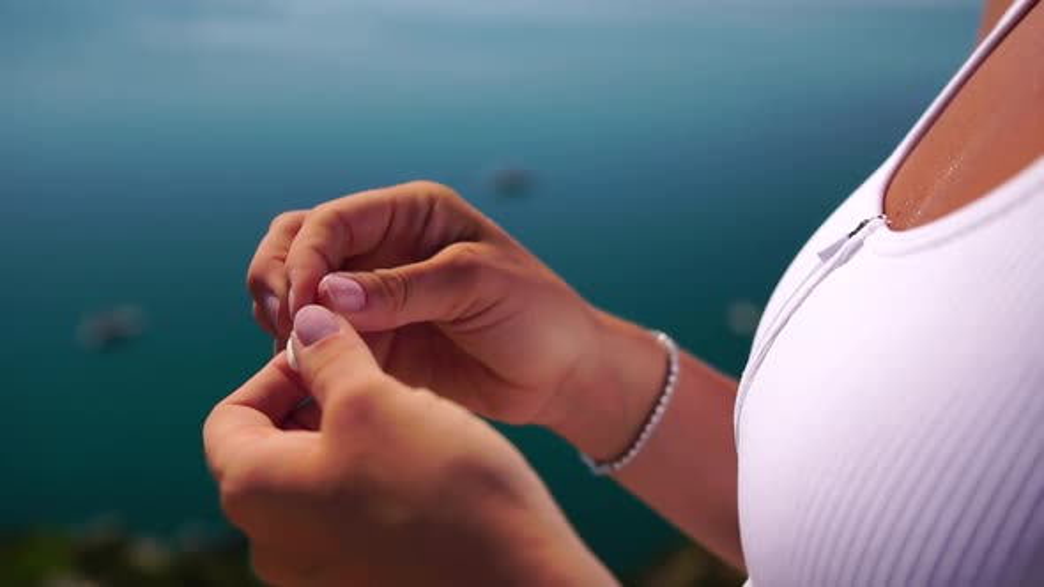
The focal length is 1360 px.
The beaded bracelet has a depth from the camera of 52.8 cm.
